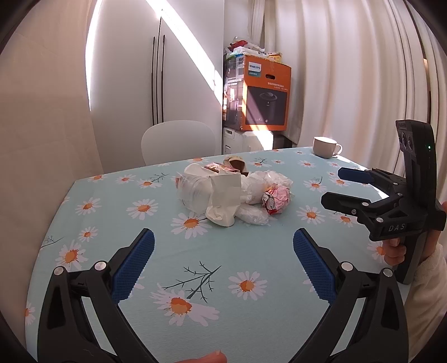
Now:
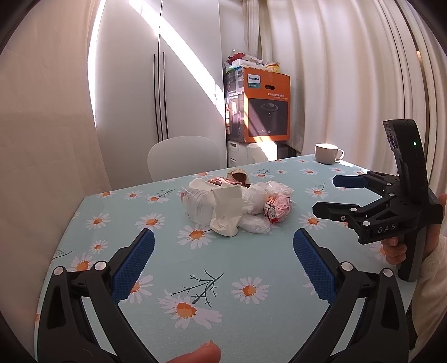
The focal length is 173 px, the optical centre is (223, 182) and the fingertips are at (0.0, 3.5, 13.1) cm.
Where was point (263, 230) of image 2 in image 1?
[261, 221]
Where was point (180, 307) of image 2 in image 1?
[174, 302]
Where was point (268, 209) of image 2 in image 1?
[267, 200]
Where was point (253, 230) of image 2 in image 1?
[250, 221]
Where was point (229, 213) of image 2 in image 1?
[227, 202]
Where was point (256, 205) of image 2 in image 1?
[254, 195]
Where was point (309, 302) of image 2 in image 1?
[308, 300]
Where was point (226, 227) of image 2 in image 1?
[223, 217]
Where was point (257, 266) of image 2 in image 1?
[255, 259]
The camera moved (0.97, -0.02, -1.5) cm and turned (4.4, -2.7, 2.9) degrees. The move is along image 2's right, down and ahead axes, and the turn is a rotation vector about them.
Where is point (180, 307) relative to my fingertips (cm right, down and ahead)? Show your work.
Same point in image 1: (174, 302)
Lens distortion: too large to triangulate
Depth by eye ≈ 14.6 cm
Right of the camera ≈ -4.7 cm
Down from the camera ≈ 13.6 cm
Offset = (right, down, depth) - fingertips = (-4.7, 13.6, 14.6) - (0.0, 3.5, 13.1) = (-4.7, 10.1, 1.5) cm
Between the fingers? no
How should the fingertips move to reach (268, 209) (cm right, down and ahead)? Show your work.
Same point in image 1: (267, 200)
Lens distortion: too large to triangulate
Depth by eye ≈ 28.0 cm
Right of the camera ≈ 7.6 cm
Down from the camera ≈ 4.6 cm
Offset = (right, down, depth) - fingertips = (7.6, 4.6, 28.0) - (0.0, 3.5, 13.1) = (7.6, 1.1, 14.9) cm
Between the fingers? no
